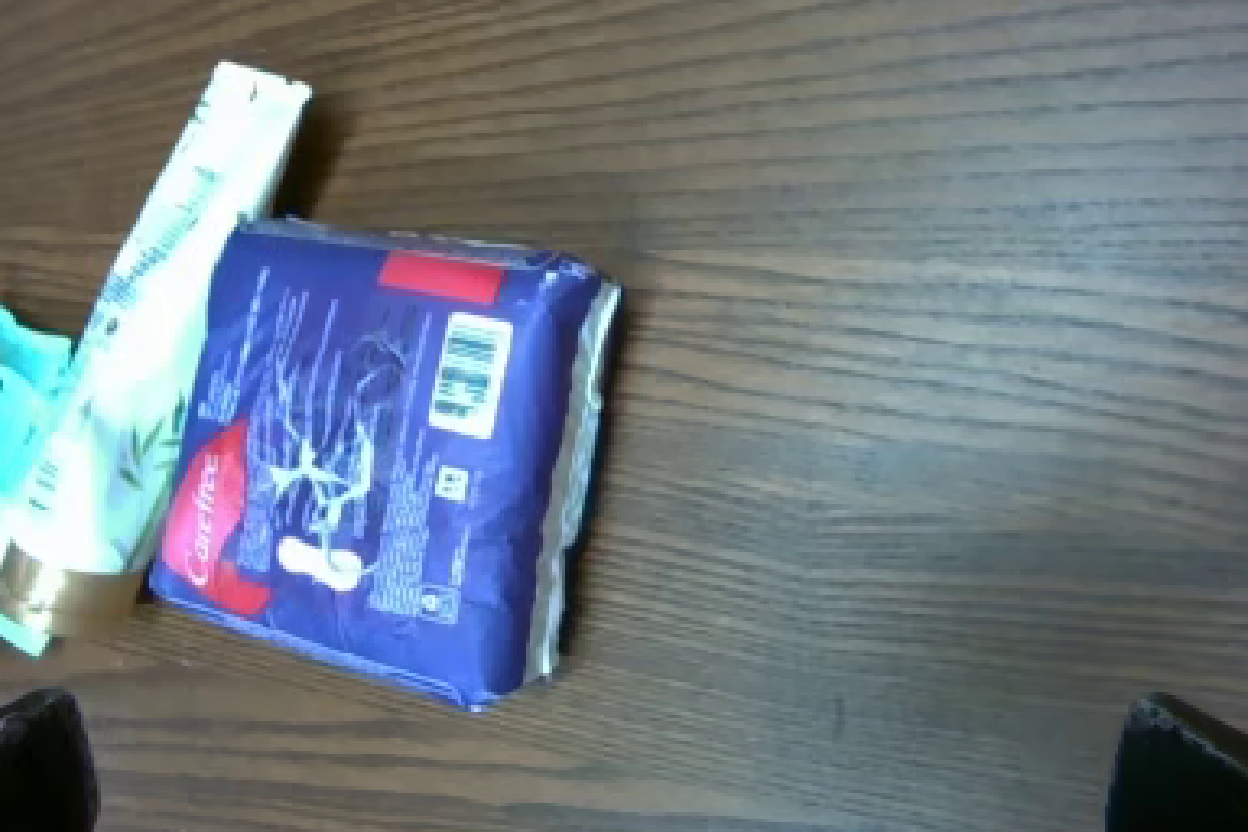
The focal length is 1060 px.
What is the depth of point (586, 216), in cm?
34.6
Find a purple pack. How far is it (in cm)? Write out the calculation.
Pixel: (398, 385)
Opposite edges: (345, 668), (422, 239)
Span in pixels = √((422 − 345)² + (668 − 239)²) = 436 px
Physical span ≈ 12.7 cm
Depth = focal length × physical span ÷ span in pixels = 1060 × 12.7 ÷ 436 = 30.9 cm
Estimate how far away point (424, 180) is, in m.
0.370
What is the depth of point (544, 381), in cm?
29.4
